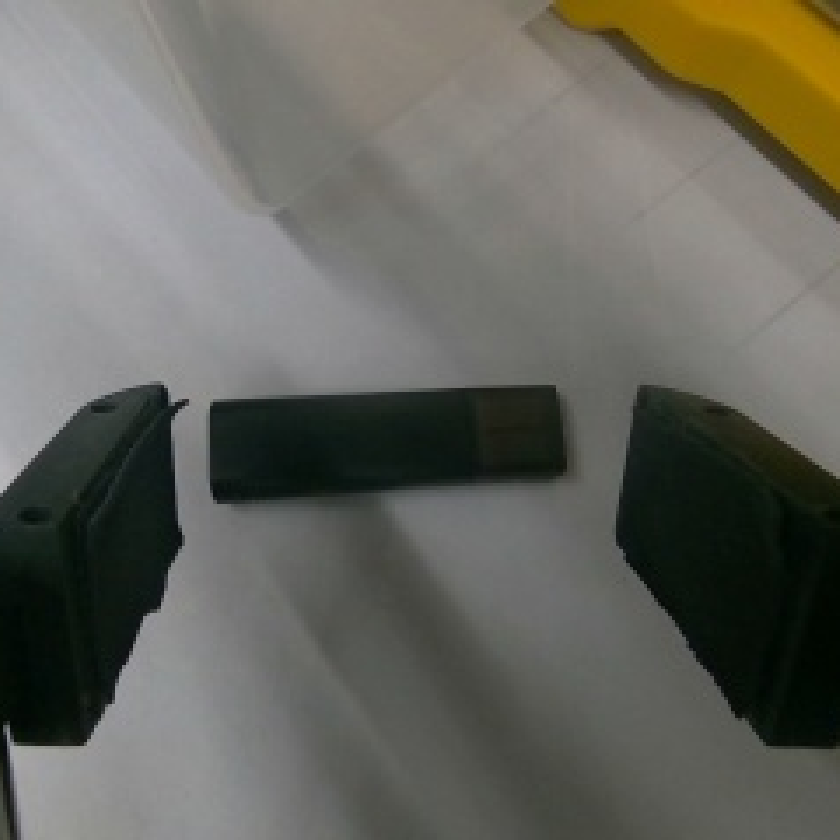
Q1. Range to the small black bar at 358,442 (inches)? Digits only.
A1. 5.1

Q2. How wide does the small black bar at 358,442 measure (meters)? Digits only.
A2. 0.016

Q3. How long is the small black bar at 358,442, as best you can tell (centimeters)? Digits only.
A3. 6.0

